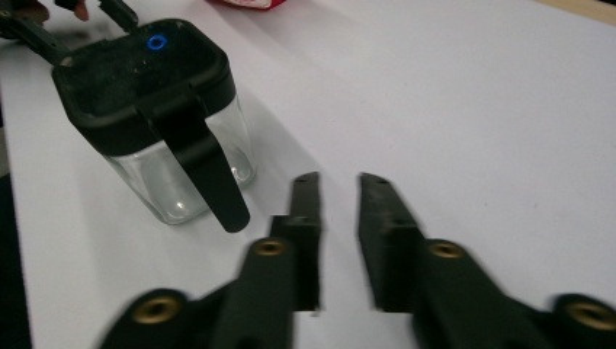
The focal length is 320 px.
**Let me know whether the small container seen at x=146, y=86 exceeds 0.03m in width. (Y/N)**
Y

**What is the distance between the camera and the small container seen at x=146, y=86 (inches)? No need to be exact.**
5in

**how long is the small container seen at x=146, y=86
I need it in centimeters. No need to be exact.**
11cm

